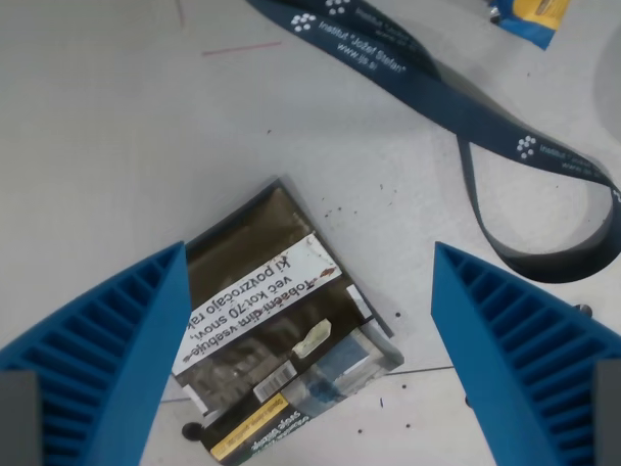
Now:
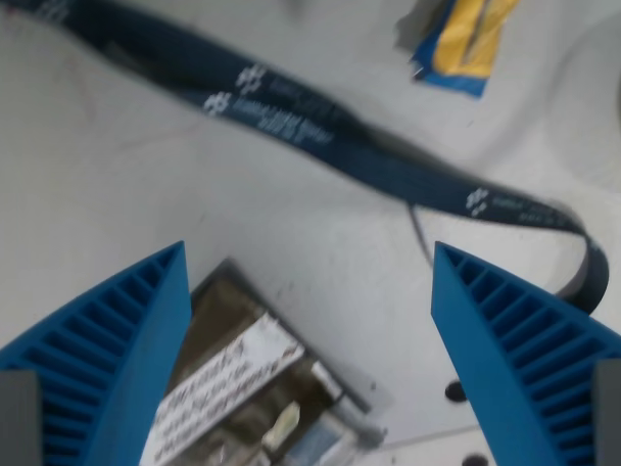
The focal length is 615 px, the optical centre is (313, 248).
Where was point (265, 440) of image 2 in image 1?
[294, 350]
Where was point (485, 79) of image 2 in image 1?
[553, 32]
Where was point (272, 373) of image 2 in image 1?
[308, 290]
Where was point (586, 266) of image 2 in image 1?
[611, 217]
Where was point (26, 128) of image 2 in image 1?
[115, 22]
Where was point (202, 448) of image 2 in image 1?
[232, 353]
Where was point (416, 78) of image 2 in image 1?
[491, 21]
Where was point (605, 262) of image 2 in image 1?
out of view
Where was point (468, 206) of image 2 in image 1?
[518, 149]
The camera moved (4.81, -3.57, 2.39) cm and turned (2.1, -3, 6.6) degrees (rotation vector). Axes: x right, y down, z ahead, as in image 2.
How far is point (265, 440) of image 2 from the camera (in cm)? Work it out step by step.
Match in image 1: (294, 350)
Lens distortion: small
Corrected for the turn = (294, 350) rotated by (-2.1, 3, -6.6) degrees = (339, 373)
Parallax in x = 339 − 265 = 74 px
Pixels from centre = 339 − 313 = 26 px
Depth = (focal length × move right − pixels from centre × move ahead) ÷ parallax = (615 × 4.81 − 26 × 2.39) ÷ 74 = (2958.15 − 62.14) ÷ 74 = 2896.01 ÷ 74 = 39.1 cm
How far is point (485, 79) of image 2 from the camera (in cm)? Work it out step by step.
Match in image 1: (553, 32)
Lens distortion: small
Corrected for the turn = (553, 32) rotated by (-2.1, 3, -6.6) degrees = (562, 25)
Parallax in x = 562 − 485 = 77 px
Pixels from centre = 562 − 313 = 249 px
Depth = (focal length × move right − pixels from centre × move ahead) ÷ parallax = (615 × 4.81 − 249 × 2.39) ÷ 77 = (2958.15 − 595.11) ÷ 77 = 2363.04 ÷ 77 = 30.7 cm
